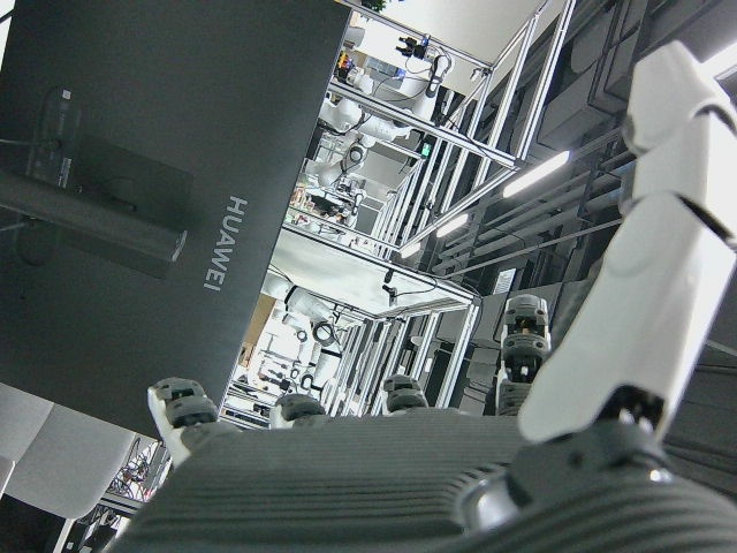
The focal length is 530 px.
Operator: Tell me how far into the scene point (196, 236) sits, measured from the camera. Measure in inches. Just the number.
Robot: 22.5
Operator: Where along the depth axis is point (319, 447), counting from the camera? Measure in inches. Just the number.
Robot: 3.8
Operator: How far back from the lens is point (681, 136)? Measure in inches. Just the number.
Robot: 3.2
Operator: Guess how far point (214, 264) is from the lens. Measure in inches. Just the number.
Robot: 22.8
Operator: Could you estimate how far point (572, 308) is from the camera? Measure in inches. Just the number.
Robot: 3.6
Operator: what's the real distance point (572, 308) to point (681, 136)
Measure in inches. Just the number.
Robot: 1.2
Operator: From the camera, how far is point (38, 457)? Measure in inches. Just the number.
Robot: 61.0
